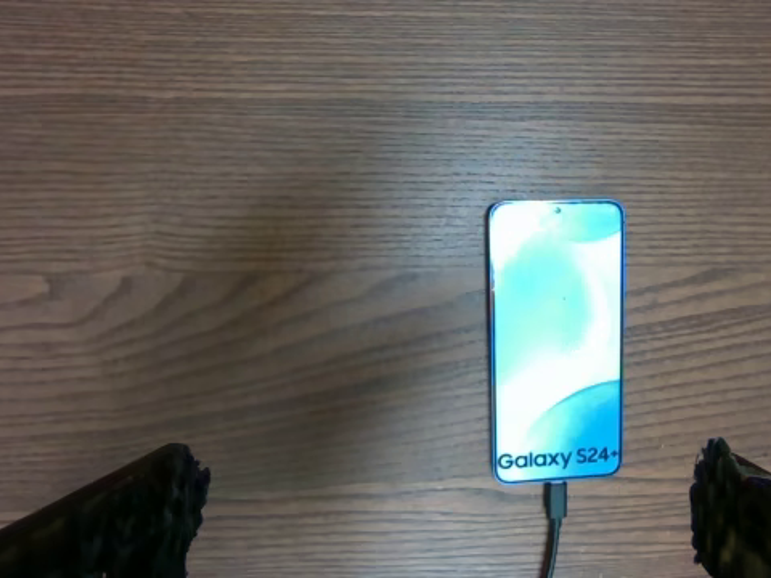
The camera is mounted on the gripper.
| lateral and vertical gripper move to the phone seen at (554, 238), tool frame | right: 0.06 m and down: 0.03 m |
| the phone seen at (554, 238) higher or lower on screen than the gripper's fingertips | higher |
